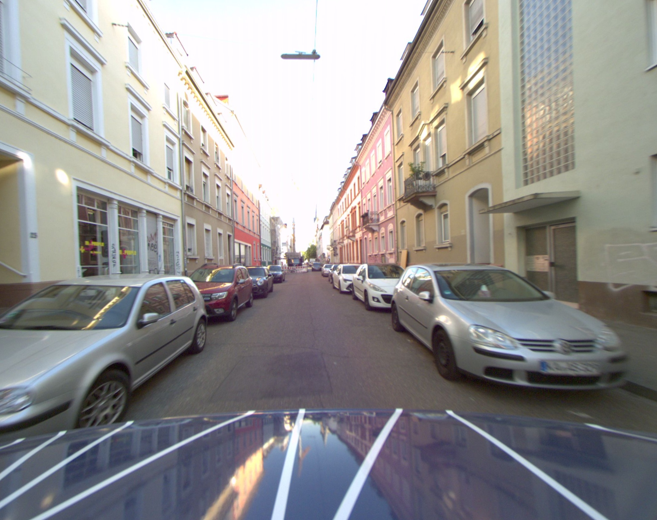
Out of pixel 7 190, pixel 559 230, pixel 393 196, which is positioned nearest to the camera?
pixel 7 190

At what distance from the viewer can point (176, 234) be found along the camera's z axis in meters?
12.9

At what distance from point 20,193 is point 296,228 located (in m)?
56.2

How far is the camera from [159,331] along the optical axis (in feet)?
11.8

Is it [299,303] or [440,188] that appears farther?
[440,188]

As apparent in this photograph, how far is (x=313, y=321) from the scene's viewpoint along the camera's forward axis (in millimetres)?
8024

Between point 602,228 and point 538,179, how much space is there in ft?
7.59

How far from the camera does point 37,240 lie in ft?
19.1

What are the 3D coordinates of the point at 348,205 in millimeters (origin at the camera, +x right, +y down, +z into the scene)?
(2457, -7475, 40238)

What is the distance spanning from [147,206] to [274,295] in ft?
23.2

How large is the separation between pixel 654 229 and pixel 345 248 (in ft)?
130

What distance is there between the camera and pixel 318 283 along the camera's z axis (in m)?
21.9

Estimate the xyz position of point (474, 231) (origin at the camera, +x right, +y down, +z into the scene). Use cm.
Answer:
(515, -100, 1085)

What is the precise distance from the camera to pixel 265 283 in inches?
511

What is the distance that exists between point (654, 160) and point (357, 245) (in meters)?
29.1

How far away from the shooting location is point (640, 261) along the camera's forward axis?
18.5 ft

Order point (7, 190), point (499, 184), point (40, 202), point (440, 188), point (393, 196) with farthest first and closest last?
1. point (393, 196)
2. point (440, 188)
3. point (499, 184)
4. point (40, 202)
5. point (7, 190)

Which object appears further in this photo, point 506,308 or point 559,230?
point 559,230

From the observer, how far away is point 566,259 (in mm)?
7304

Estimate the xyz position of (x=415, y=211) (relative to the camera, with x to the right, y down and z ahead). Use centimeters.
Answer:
(455, -260, 1597)

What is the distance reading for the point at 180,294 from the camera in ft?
15.2

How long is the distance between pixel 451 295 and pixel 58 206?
928 centimetres
